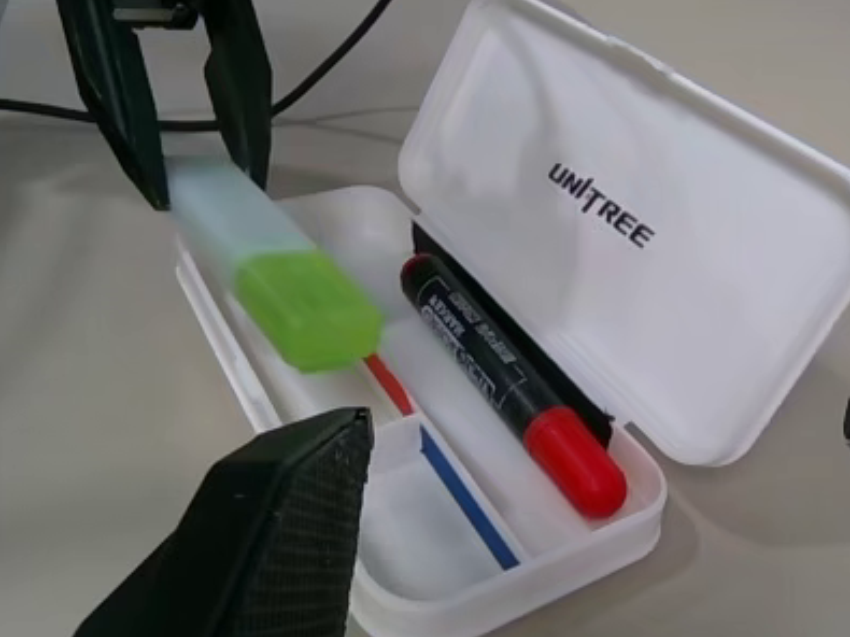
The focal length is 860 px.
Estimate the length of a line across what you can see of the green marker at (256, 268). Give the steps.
True size ≈ 2.5 cm
Endpoints: (231, 291), (299, 232)
Apparent size = √((299 − 231)² + (291 − 232)²) = 90 px
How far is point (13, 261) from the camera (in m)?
0.277
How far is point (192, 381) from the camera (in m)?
0.236
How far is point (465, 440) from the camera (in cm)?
22.6
